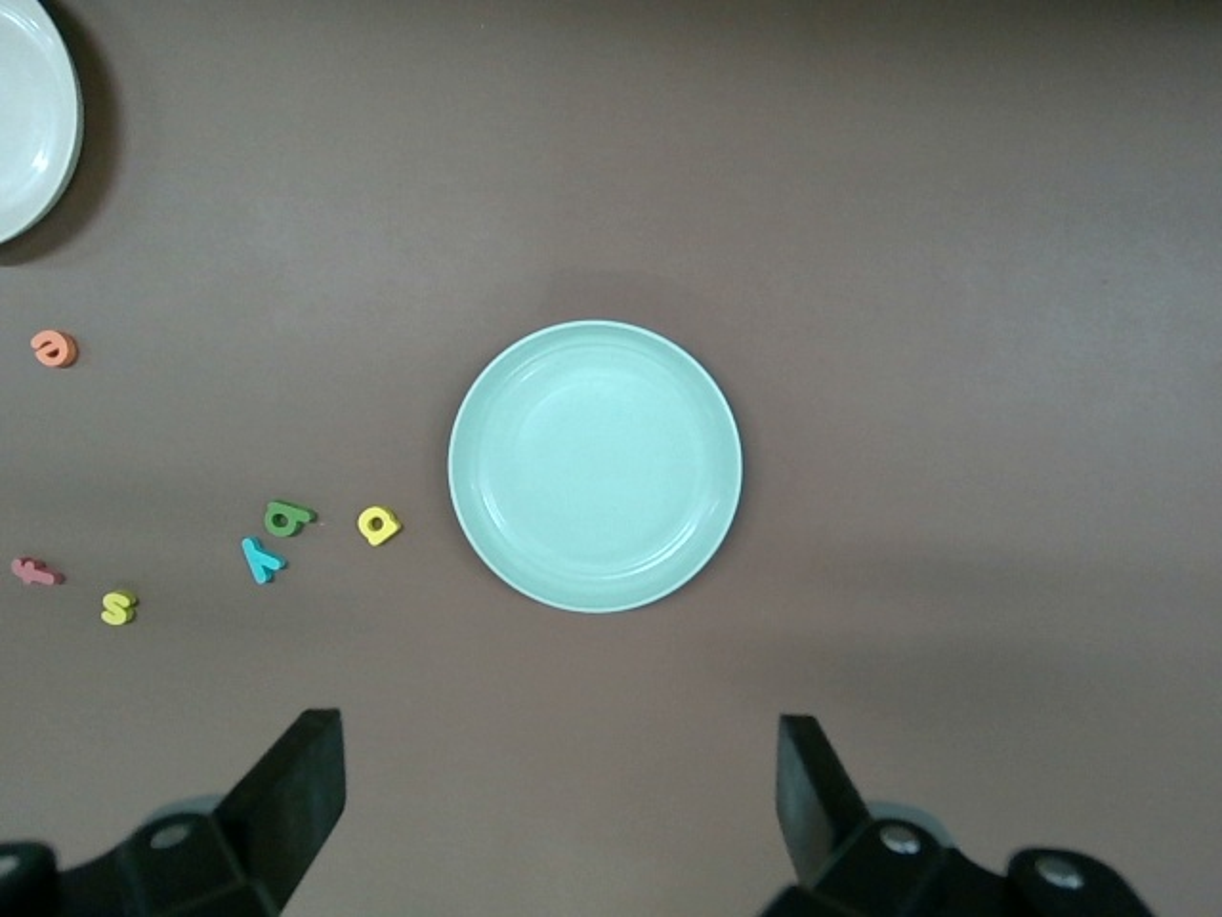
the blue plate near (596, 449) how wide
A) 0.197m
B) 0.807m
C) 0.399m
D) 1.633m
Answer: A
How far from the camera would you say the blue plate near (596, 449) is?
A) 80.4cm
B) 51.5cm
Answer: B
